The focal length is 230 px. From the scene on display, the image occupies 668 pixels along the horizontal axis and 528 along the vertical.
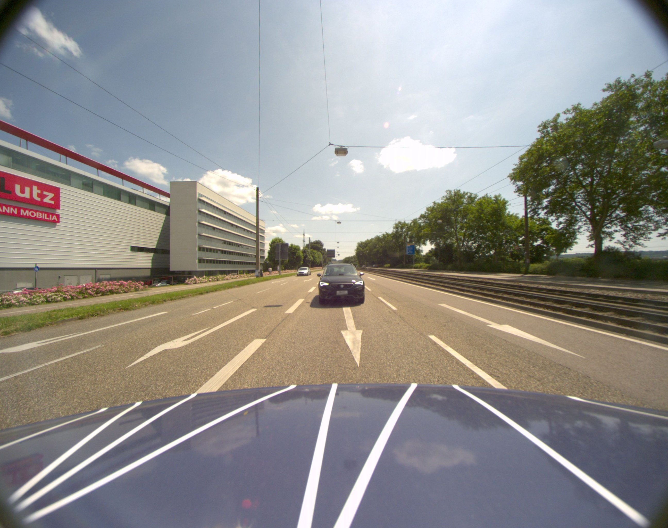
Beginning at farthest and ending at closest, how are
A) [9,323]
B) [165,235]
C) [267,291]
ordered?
[165,235] → [267,291] → [9,323]

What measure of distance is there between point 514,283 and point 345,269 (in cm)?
1391

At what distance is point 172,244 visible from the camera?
64836 millimetres

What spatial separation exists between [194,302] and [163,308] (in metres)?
2.08

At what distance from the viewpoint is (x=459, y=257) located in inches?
1869

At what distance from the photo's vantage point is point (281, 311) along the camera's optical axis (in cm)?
879

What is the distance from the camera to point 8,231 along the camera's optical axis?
131 ft

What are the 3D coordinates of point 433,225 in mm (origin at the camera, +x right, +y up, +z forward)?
(20386, 8525, 48511)

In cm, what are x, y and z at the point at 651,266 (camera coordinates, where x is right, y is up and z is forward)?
(2574, 0, 1911)

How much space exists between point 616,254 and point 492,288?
62.2 feet

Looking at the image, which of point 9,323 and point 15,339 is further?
point 9,323

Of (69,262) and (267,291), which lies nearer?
(267,291)

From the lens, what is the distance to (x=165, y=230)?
75.4 meters

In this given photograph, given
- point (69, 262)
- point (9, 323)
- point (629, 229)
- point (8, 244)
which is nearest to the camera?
point (9, 323)

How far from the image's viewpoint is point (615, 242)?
24.7 m

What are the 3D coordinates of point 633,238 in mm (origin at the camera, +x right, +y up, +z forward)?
(29976, 2798, 23546)

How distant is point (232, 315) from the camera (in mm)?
8465

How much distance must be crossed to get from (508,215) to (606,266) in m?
19.2

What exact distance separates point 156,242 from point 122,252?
1181 centimetres

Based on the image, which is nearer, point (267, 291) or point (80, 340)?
point (80, 340)

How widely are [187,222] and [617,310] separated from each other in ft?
253

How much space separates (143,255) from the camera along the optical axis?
66.8 m

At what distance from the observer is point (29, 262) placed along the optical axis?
4260 centimetres
